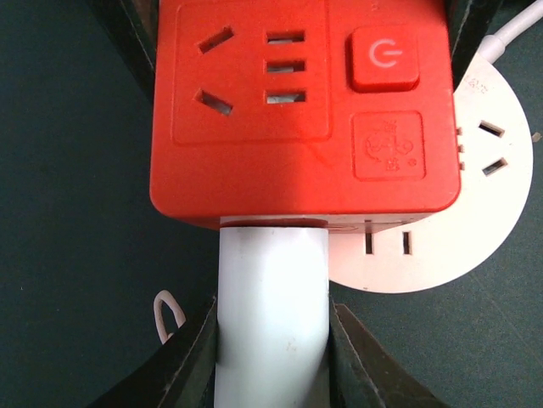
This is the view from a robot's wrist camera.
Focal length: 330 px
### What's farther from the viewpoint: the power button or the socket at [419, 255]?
socket

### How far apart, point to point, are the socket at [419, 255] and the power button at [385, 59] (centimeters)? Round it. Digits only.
9

